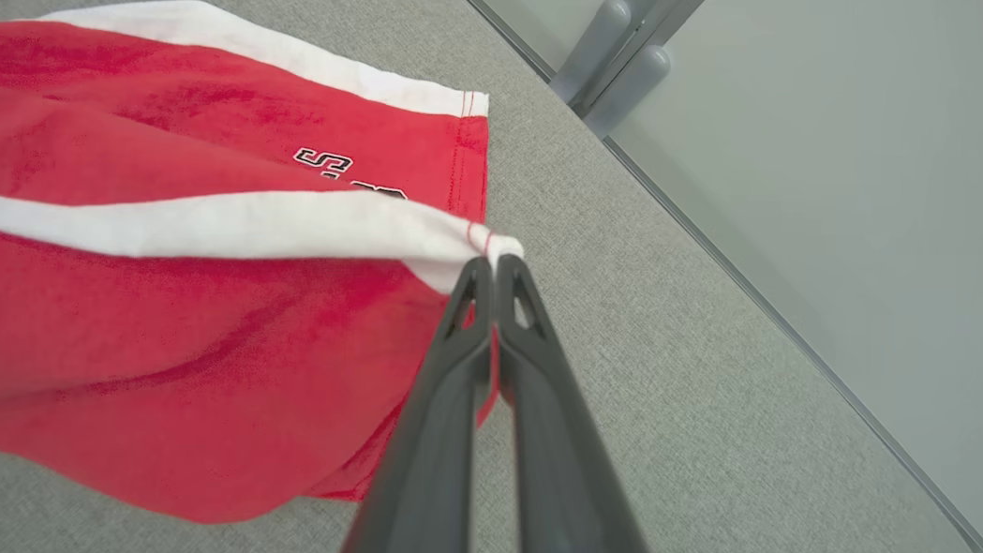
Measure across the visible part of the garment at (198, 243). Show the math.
Real size: about 25.7 cm
Endpoints: (198, 2), (198, 520)
Apparent size = 520 - 2 = 518 px
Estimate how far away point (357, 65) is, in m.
0.274
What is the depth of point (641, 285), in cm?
28.5
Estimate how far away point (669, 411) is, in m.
0.261
